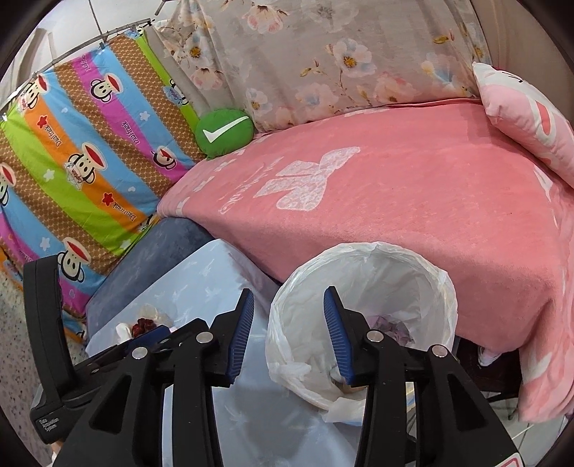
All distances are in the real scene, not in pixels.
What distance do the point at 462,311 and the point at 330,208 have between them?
0.299m

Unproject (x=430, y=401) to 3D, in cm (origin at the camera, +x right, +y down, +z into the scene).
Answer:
(4.7, 5.3, 4.8)

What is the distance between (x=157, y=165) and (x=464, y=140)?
130.3 centimetres

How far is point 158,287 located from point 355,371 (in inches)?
24.81

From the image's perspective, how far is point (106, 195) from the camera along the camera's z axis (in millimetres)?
794

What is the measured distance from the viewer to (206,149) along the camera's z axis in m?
1.190

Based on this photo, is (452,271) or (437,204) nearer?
(452,271)

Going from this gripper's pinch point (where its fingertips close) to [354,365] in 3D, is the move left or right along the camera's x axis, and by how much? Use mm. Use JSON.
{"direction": "right", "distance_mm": 22}

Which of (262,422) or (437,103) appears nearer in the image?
(262,422)

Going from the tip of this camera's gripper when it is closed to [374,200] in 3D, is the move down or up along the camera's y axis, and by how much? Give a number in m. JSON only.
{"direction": "up", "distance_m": 0.110}

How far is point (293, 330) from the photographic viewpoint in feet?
1.084

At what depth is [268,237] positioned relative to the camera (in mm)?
500

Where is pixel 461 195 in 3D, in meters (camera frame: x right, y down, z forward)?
(0.283, -0.076, 0.277)

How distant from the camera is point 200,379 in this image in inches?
2.24

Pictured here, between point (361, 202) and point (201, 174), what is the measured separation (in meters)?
0.944

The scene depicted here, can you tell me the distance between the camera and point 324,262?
13.93 inches

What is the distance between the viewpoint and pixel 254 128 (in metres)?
1.191

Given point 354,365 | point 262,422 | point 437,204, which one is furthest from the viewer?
point 437,204

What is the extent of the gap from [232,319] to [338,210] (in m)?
0.329

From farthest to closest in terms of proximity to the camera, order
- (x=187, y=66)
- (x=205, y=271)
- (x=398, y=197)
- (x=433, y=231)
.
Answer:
(x=187, y=66)
(x=205, y=271)
(x=398, y=197)
(x=433, y=231)

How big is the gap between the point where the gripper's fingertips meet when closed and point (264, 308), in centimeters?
27.7

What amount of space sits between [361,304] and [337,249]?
0.149 m

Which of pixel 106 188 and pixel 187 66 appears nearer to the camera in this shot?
pixel 106 188

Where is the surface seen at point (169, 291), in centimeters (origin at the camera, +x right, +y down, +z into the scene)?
(-31.0, 12.8, 51.1)

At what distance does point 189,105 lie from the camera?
3.512 ft

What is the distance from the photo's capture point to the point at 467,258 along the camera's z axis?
221mm

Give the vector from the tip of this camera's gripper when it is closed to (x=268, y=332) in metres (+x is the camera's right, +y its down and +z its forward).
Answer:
(-0.029, 0.090, 0.161)
